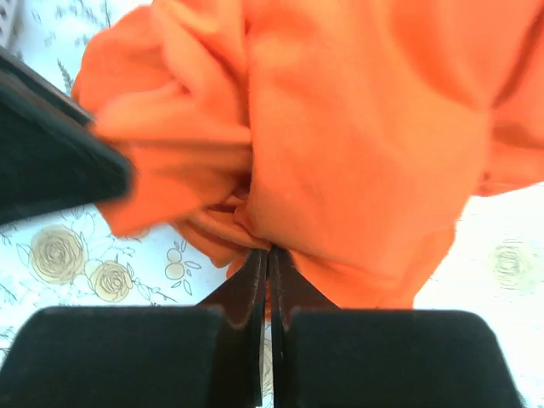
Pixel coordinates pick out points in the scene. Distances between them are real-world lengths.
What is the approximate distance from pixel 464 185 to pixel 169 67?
11.3 centimetres

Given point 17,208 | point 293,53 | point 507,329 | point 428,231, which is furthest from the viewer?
point 507,329

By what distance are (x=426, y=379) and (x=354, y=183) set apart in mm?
88

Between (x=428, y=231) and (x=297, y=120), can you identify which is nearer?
(x=297, y=120)

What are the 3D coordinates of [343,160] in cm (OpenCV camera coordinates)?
(2.4, -1.6, 11.0)

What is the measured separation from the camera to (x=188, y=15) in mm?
113

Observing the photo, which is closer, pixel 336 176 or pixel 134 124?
pixel 134 124

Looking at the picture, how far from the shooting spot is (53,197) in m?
0.077

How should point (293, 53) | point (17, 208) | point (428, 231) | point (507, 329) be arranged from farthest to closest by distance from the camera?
1. point (507, 329)
2. point (428, 231)
3. point (293, 53)
4. point (17, 208)

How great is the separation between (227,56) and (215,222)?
0.058 m

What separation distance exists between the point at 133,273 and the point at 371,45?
189 mm

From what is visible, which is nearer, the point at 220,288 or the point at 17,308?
the point at 220,288

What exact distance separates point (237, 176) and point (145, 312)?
0.085 meters

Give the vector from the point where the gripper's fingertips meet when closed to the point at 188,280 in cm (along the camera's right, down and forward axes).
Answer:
(-5.2, 2.8, 6.5)

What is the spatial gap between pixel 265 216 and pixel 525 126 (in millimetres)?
149

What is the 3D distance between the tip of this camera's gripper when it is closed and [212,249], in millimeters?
25

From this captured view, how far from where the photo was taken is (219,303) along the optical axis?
81mm

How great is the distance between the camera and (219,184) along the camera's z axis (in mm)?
115

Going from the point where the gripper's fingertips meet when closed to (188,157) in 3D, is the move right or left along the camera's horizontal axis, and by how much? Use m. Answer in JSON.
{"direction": "left", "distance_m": 0.024}

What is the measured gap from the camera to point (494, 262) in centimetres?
20.5

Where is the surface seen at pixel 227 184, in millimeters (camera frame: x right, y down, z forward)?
(-16, -8, 117)

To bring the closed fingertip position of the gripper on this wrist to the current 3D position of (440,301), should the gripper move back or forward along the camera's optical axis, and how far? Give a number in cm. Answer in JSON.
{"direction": "forward", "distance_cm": 5.7}

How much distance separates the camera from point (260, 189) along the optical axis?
0.110 meters

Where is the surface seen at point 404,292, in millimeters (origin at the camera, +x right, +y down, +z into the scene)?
(68, 44, 171)

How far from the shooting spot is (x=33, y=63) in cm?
22.4

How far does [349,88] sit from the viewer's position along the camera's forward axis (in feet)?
0.347

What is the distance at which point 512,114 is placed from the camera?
16.7 cm
